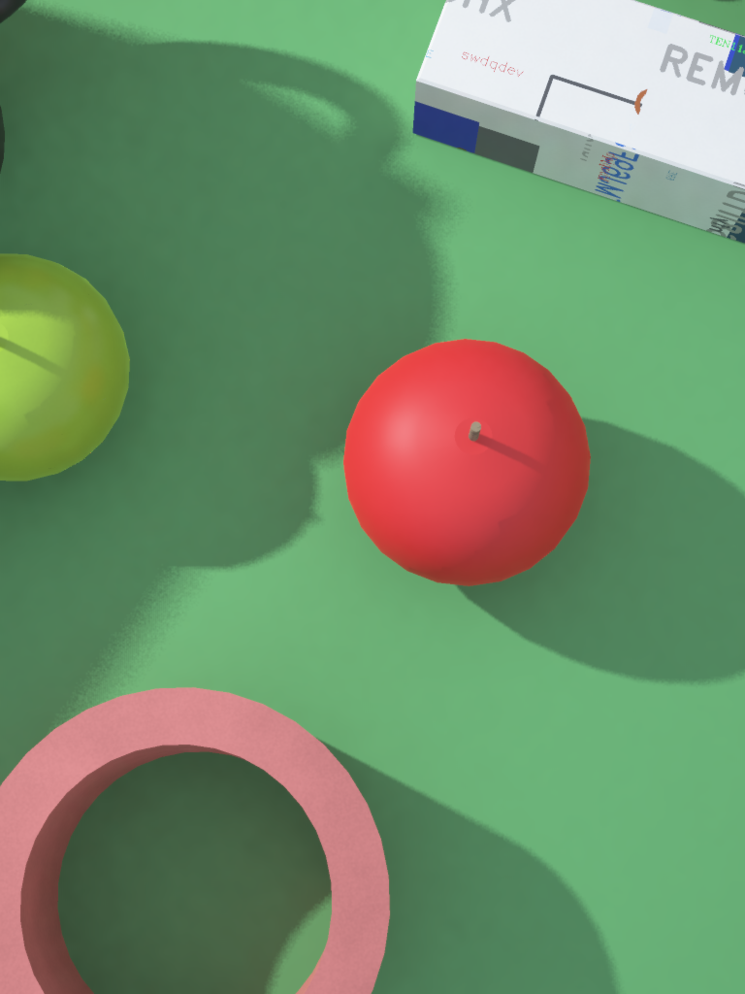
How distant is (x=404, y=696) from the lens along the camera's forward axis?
17.64 inches

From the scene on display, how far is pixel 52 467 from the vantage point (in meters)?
0.43

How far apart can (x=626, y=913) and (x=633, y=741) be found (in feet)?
0.15

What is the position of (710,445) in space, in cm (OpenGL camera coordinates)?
(9.7, 1.5, -46.2)

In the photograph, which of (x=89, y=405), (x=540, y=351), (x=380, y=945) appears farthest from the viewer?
(x=540, y=351)

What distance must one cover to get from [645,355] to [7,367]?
18.3 centimetres

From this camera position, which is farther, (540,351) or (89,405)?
(540,351)

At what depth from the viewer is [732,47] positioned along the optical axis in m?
0.45

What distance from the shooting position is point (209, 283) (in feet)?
1.55

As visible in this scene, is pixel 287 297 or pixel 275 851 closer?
pixel 275 851

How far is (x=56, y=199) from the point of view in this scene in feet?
1.56

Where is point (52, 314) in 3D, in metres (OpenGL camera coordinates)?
(-0.083, 0.047, -0.414)

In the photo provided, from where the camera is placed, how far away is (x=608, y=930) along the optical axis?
1.430 feet

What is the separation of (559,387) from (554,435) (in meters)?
0.02

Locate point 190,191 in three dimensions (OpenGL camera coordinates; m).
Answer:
(-0.054, 0.091, -0.477)

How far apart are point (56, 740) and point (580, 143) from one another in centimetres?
21.5

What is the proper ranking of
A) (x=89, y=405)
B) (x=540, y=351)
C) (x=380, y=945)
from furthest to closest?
(x=540, y=351) > (x=89, y=405) > (x=380, y=945)

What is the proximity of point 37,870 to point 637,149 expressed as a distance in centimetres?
24.9

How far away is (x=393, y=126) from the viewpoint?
1.578 feet

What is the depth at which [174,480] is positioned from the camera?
0.46 metres

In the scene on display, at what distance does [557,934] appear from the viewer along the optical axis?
17.16 inches
